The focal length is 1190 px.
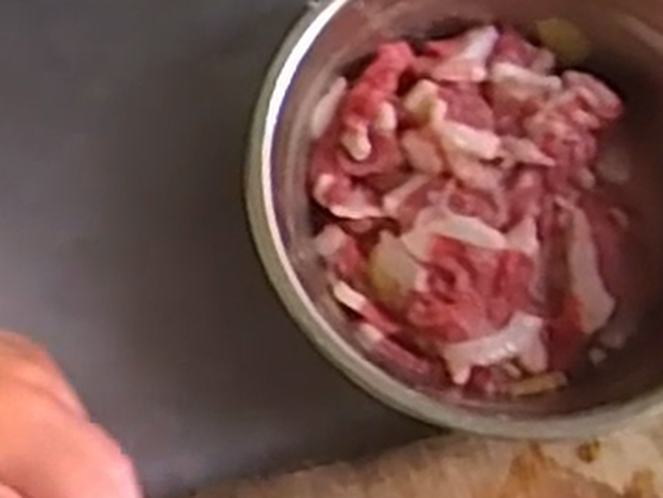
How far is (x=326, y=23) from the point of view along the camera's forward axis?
44.4 cm

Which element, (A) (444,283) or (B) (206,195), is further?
(B) (206,195)

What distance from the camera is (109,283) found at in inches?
19.04

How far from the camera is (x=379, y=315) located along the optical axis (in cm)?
45.3

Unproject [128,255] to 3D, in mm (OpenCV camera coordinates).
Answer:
(-83, 3, 487)

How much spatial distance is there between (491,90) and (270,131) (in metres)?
0.09

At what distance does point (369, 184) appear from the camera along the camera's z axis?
0.46 meters

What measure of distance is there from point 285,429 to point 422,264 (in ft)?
0.28

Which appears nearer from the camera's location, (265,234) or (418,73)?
(265,234)

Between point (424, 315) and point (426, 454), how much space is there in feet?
0.17

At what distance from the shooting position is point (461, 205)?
1.503 feet

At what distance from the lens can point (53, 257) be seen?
1.598ft

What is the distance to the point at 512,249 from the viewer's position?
17.91 inches

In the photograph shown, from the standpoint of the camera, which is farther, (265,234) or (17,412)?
(265,234)

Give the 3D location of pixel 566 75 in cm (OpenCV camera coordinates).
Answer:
(9.1, -6.7, 47.4)

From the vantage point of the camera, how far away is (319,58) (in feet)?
1.48

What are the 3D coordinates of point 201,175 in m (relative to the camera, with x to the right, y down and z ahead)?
(-0.054, -0.030, 0.492)

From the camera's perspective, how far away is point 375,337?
1.479 feet

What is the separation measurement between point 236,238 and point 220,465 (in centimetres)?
9.2

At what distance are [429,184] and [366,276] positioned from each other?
0.04m

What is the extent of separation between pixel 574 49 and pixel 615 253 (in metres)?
0.08

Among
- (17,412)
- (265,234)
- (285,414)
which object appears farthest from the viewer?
(285,414)

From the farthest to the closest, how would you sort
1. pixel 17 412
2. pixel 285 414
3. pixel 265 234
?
pixel 285 414, pixel 265 234, pixel 17 412
